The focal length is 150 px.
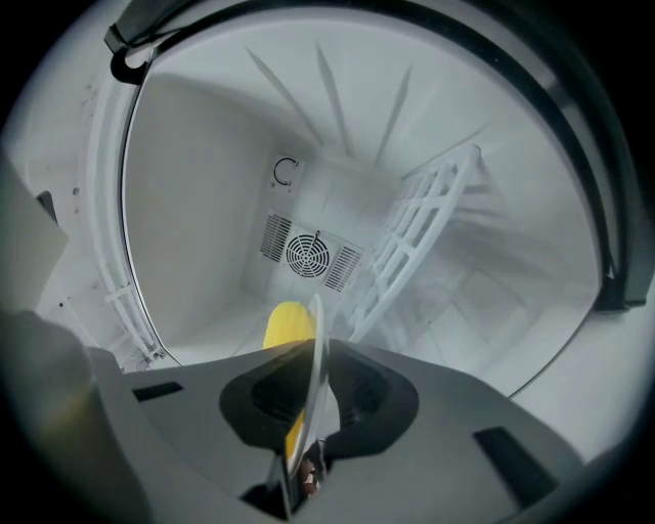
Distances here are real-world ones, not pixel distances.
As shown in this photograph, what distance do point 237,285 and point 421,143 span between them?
386 mm

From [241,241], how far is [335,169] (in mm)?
213

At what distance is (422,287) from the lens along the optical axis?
0.250m

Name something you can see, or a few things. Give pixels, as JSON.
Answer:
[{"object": "plate", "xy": [315, 358]}, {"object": "corn", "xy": [287, 325]}, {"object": "wire shelf", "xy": [420, 236]}]

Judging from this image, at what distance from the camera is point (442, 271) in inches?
9.04

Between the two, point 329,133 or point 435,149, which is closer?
point 435,149

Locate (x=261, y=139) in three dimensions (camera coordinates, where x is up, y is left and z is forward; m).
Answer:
(0.183, 0.090, 0.183)

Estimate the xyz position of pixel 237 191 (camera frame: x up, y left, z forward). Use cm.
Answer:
(11.0, 13.0, 20.8)

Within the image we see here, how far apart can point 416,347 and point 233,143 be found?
1.398ft

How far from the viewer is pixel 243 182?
207 mm

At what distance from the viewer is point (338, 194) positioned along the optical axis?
23.0 cm

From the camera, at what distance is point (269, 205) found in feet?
0.849

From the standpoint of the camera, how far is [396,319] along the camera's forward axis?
286 mm

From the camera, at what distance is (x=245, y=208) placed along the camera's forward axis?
9.61 inches

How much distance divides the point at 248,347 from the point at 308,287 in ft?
0.540

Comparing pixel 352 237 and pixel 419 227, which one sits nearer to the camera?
pixel 419 227

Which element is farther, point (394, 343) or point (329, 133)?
point (394, 343)

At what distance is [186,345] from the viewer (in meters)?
0.198
